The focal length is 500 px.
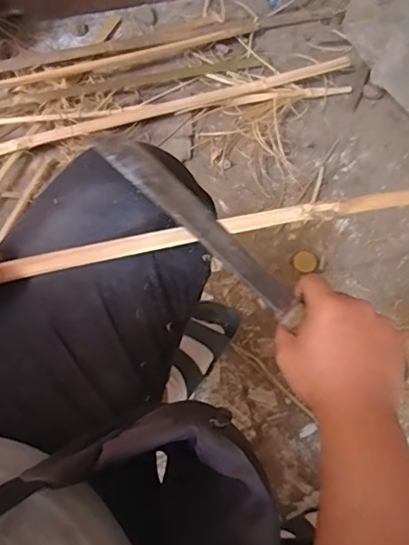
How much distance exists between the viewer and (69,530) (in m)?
0.302

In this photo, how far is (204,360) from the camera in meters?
0.771

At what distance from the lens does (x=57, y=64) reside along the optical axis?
3.240 feet

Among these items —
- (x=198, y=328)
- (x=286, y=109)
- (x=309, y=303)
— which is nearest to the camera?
(x=309, y=303)

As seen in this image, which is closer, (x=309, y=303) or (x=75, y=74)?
(x=309, y=303)

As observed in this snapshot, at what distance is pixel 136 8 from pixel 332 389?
0.989 metres

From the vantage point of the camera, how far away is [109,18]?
1.059 meters

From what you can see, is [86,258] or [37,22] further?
[37,22]

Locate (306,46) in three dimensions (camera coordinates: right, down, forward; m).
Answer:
(0.215, -0.473, 1.029)

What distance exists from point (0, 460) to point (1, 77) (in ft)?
2.700

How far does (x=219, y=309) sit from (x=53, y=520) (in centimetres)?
53.8

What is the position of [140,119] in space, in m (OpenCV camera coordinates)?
(-0.120, -0.291, 0.959)

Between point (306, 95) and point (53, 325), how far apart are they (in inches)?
29.61

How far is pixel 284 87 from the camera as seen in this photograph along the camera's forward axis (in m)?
0.964

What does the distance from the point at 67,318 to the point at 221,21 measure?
856mm

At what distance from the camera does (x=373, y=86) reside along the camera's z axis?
96.9 centimetres

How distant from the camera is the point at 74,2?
1.046 meters

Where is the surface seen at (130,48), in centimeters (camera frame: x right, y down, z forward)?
(-14.7, -44.9, 101.1)

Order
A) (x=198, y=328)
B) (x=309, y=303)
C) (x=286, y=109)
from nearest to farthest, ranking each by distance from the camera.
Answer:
(x=309, y=303), (x=198, y=328), (x=286, y=109)

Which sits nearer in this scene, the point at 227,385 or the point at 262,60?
the point at 227,385

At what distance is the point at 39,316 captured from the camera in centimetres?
41.7

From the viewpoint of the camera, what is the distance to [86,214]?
0.439 metres

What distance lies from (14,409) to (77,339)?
0.081 meters
